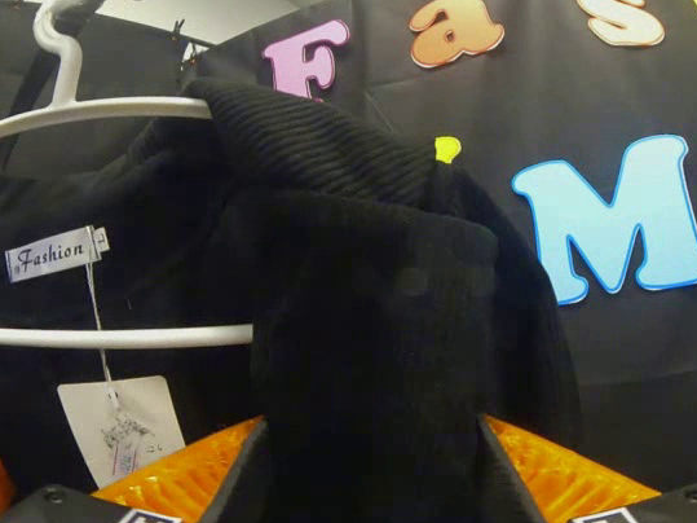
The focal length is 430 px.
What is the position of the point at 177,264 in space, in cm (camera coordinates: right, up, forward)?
(-6.8, -0.2, 15.6)

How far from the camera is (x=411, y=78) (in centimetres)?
86.3

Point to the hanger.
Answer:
(66, 106)

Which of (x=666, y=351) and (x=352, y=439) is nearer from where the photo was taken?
(x=352, y=439)

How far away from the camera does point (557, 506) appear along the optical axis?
7.5 cm

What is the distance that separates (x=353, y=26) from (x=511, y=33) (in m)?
0.430

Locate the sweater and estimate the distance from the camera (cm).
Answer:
(373, 315), 12.7 cm

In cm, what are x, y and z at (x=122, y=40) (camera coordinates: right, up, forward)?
(-75.4, 79.6, 101.9)

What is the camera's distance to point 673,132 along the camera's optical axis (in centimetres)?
57.4

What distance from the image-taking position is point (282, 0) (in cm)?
215.0

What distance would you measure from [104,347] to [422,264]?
126 mm

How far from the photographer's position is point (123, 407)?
0.482ft

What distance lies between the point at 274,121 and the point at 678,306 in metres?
0.781

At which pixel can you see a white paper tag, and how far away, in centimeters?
(120,425), 14.6 centimeters

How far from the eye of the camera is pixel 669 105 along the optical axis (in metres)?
0.574

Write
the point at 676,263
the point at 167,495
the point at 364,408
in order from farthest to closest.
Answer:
1. the point at 676,263
2. the point at 364,408
3. the point at 167,495

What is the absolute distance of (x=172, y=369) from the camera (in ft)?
0.501

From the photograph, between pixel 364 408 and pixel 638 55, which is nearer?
pixel 364 408

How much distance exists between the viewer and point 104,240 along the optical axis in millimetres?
150

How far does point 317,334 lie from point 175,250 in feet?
0.236
